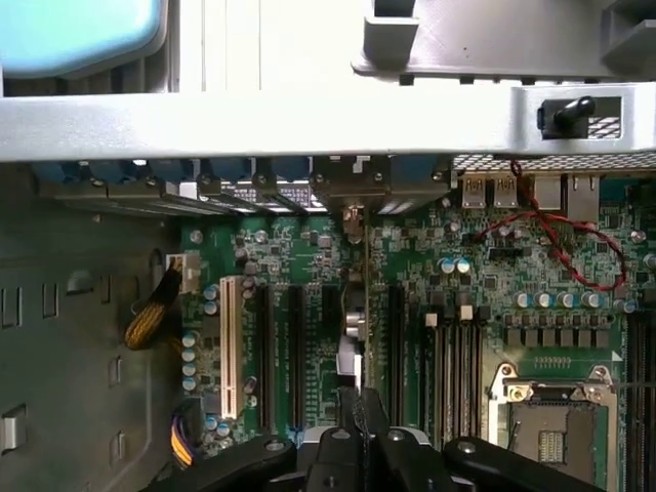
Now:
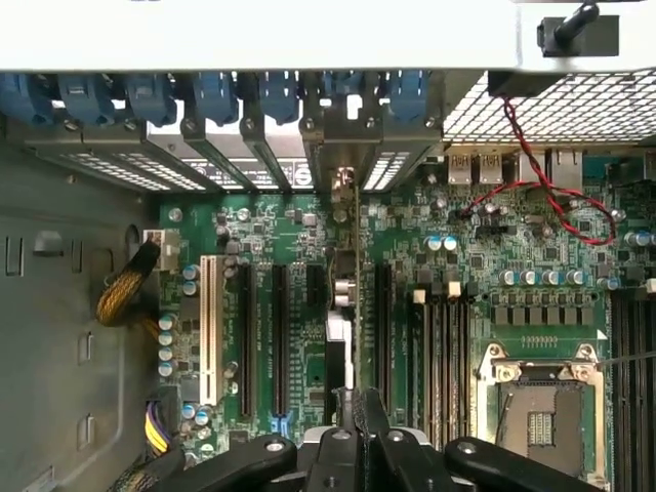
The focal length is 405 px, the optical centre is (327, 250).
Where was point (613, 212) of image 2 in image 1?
[632, 233]
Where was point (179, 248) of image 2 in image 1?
[200, 269]
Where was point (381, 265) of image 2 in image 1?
[395, 287]
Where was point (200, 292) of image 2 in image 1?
[220, 312]
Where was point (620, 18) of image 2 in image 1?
[622, 99]
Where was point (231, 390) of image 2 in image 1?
[250, 403]
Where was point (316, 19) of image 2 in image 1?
[320, 107]
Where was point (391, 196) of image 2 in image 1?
[404, 218]
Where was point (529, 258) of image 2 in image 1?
[544, 280]
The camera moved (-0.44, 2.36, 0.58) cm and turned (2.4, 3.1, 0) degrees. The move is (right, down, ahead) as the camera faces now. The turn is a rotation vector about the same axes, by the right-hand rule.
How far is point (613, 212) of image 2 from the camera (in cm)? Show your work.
In image 1: (632, 233)
Lens distortion: small
Corrected for the turn = (632, 233) rotated by (-2.4, -3.1, 0) degrees = (599, 250)
Disparity in y = 250 - 212 = 38 px
Pixels from centre = 250 - 250 = 0 px
Depth = (focal length × move down - pixels from centre × move ahead) / disparity = (405 × 2.36 - 0 × 0.58) / 38 = (955.8 - 0) / 38 = 955.8 / 38 = 25.2 cm
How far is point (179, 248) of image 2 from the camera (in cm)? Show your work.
In image 1: (200, 269)
Lens distortion: small
Corrected for the turn = (200, 269) rotated by (-2.4, -3.1, 0) degrees = (175, 287)
Disparity in y = 287 - 248 = 39 px
Pixels from centre = 287 - 250 = 37 px
Depth = (focal length × move down - pixels from centre × move ahead) / disparity = (405 × 2.36 - 37 × 0.58) / 39 = (955.8 - 21.46) / 39 = 934.34 / 39 = 24.0 cm
